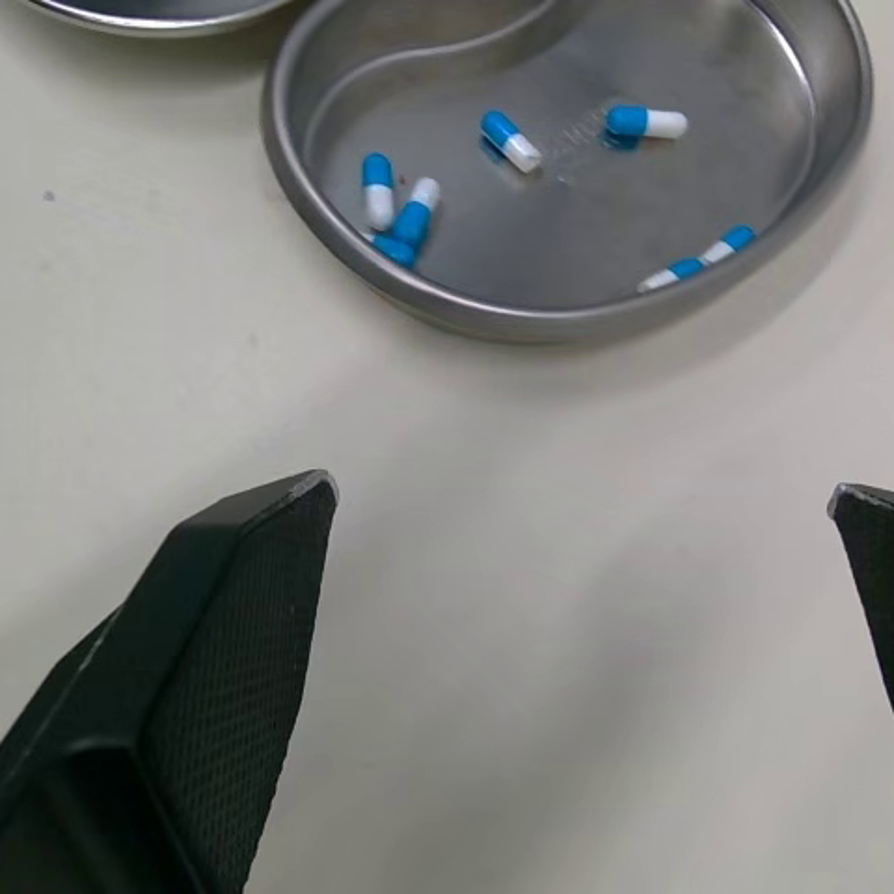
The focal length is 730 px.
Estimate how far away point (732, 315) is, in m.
0.19
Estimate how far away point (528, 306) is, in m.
0.16
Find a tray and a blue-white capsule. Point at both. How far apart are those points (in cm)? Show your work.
Tray: at (535, 259), depth: about 18.8 cm
Blue-white capsule: at (501, 131), depth: about 19.5 cm
Offset in the image plane: about 3.8 cm
Depth offset = 19.5 - 18.8 = 0.7 cm
Distance = sqrt(offset in the image plane^2 + depth offset^2) = sqrt(3.8^2 + 0.7^2) = 3.9 cm
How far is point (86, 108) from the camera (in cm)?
17.7
